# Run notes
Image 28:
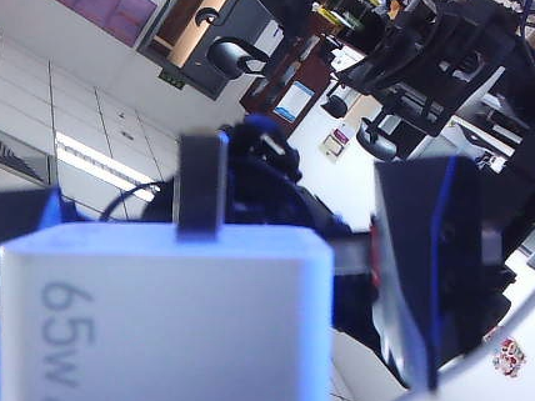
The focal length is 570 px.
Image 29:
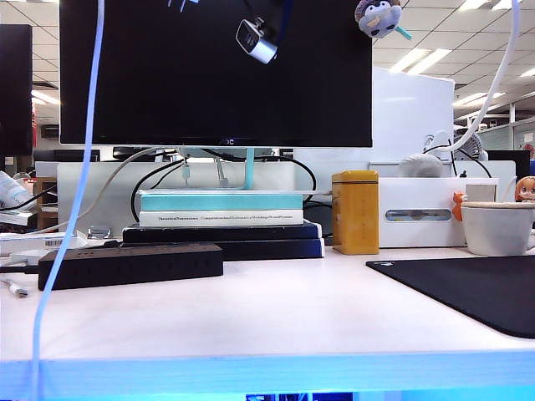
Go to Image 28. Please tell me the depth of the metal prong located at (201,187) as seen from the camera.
0.3 feet.

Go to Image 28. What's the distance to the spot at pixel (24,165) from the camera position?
The spot at pixel (24,165) sits about 12.9 feet away.

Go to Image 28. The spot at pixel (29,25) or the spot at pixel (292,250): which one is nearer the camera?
It's the spot at pixel (292,250).

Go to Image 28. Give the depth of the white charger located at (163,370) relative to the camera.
That's 0.2 feet.

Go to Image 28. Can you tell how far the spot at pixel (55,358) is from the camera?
Looks like 0.2 feet.

